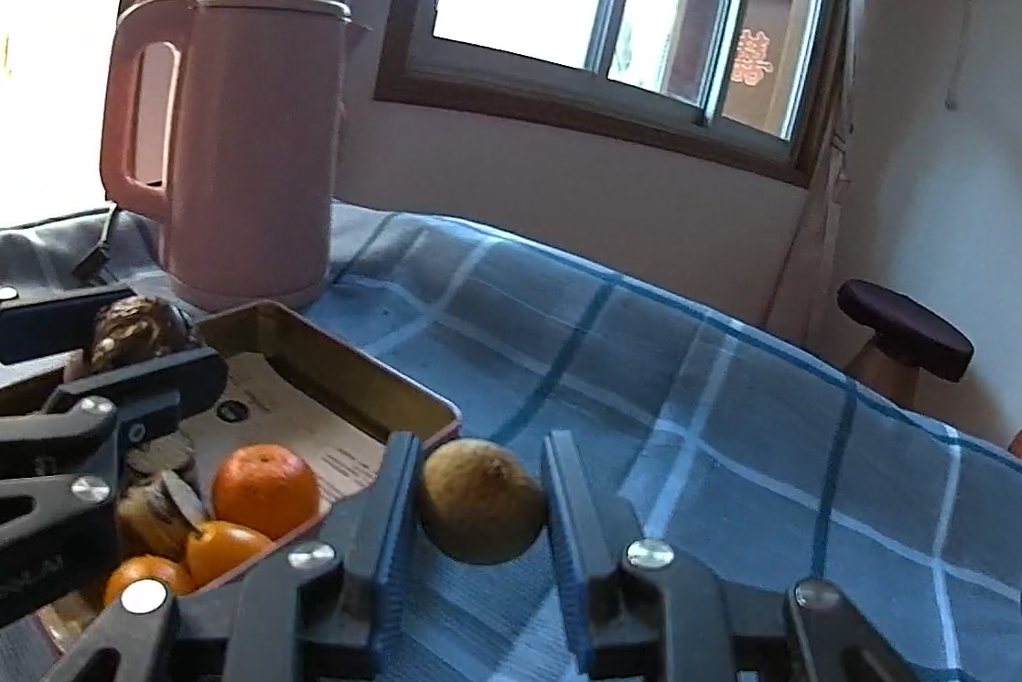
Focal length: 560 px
Query: What depth does the camera see the pink kettle at <245, 194> at?
A: 234 mm
B: 151 mm
C: 362 mm
D: 560 mm
Result: C
Query: the small round brown-green fruit at <484, 509>, width
A: 27 mm
B: 12 mm
Result: A
Query: Report the depth value at the small round brown-green fruit at <484, 509>.
A: 101 mm
B: 171 mm
Result: A
